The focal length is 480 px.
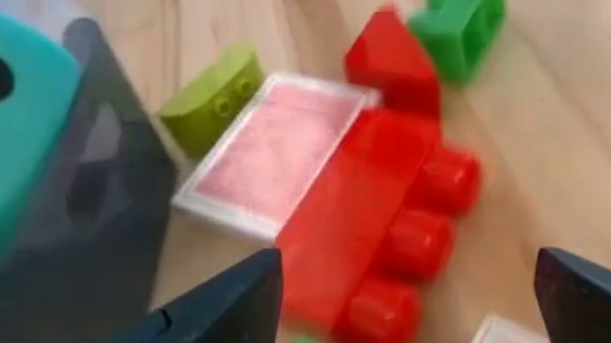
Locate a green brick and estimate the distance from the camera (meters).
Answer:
(466, 14), 0.239 meters

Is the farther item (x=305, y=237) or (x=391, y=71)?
(x=391, y=71)

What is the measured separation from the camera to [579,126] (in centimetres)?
21.5

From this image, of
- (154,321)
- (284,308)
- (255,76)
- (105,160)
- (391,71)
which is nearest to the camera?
(154,321)

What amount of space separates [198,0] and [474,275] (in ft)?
0.96

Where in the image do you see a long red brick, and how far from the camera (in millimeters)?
[385,237], 175 millimeters

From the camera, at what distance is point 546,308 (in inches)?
3.71

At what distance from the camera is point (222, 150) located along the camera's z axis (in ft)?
0.79

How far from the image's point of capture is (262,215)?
0.691 ft

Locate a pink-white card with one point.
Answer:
(272,153)

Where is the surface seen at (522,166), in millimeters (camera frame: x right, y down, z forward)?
(100, -3, 210)

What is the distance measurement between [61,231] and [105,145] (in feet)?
0.14

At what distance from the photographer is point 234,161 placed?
23.5cm

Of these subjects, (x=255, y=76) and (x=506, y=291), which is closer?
(x=506, y=291)

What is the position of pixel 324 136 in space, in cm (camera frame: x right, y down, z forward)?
(1.0, -1.6, 23.0)

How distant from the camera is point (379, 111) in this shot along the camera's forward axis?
210mm

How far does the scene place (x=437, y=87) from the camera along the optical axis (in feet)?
0.73

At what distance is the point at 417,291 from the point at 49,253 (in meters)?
0.13

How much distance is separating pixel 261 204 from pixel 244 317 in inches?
5.21

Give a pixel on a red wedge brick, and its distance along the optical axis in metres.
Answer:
(392, 51), 0.232 metres

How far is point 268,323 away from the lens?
0.10 metres
